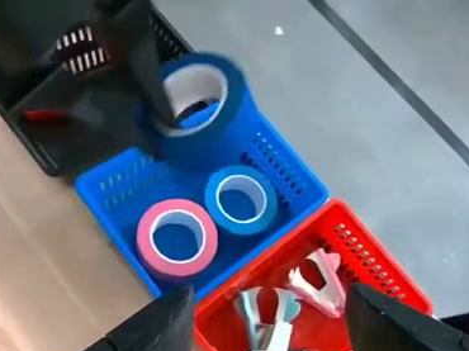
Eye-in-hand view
Q1. The red basket at (350, 259) sits toward which compass direction, west or east, if this photo was taken with the camera level and looking south?
(1) west (2) east
A1. (1)

Q2. If the robot's leftward approach in the camera view was meant to end in line with the pink roll at (176, 237), which error did it make, overshot or stopped short?
(1) overshot (2) stopped short
A2. (2)

Q3. If the gripper swept sideways toward the pink roll at (176, 237), which of its sides, left or right, would the gripper reach first, as seen from the camera?
(1) left (2) right
A3. (2)

